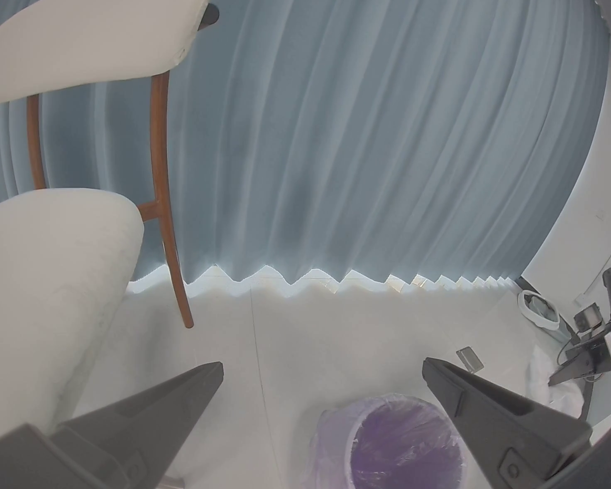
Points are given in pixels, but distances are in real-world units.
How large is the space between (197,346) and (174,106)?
606mm

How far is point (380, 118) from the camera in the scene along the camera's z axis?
0.605 metres

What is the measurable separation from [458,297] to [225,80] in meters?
1.441

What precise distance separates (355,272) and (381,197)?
1.404 ft

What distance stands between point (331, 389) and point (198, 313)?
46.2 centimetres

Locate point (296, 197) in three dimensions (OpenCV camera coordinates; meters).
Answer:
(-0.027, -0.149, 0.674)

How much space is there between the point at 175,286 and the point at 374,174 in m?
0.667

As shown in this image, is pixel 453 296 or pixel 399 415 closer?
pixel 399 415

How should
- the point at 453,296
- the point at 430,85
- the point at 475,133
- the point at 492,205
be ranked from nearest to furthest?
the point at 430,85 < the point at 475,133 < the point at 492,205 < the point at 453,296

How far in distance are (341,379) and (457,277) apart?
1.037m

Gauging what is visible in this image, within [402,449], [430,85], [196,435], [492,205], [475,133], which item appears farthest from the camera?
[492,205]

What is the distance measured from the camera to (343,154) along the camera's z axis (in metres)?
0.620

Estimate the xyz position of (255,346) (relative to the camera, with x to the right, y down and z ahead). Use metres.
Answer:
(-0.151, 0.295, 0.585)

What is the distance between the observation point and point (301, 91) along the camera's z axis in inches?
20.32

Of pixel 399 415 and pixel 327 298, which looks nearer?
pixel 399 415

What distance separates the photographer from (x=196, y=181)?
0.547m

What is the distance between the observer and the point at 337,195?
2.403ft

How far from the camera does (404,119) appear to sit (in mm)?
565

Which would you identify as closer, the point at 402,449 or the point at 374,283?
the point at 402,449

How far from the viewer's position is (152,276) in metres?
0.685

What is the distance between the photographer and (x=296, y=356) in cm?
59.0

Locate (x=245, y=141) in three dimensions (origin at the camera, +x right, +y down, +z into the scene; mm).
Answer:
(-151, -258, 509)

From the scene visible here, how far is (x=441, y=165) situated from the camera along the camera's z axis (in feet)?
2.176
